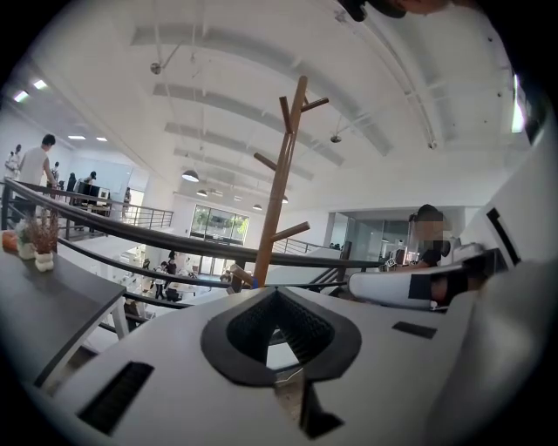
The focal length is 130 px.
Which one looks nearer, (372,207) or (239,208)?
(372,207)

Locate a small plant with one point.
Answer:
[39,237]

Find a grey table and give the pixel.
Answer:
[52, 300]

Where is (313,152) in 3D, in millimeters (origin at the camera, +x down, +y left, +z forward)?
(-2117, -1112, 3633)

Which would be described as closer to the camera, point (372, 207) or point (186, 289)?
point (372, 207)

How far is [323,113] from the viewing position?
2276mm

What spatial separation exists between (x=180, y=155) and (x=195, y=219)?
10.097 ft

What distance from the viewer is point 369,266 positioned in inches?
52.14

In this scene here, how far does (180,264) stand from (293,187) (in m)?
6.75

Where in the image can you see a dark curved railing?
(105, 229)

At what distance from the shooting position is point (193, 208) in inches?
227.15

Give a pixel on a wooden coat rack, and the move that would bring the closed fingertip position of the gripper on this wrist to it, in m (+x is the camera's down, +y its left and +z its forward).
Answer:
(277, 188), offset (-0.131, 0.006, 0.184)

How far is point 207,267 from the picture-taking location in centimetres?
610.5

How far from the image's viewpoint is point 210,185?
5.90 metres

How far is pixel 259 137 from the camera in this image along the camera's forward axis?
11.407 ft

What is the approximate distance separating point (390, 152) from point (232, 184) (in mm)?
5975

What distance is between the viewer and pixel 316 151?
3462mm

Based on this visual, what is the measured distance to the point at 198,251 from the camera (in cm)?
61.8

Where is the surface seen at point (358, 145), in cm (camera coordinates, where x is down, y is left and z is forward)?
(-198.5, -209.5, 275.1)

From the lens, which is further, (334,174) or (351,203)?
(334,174)

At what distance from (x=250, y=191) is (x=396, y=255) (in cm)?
627.6
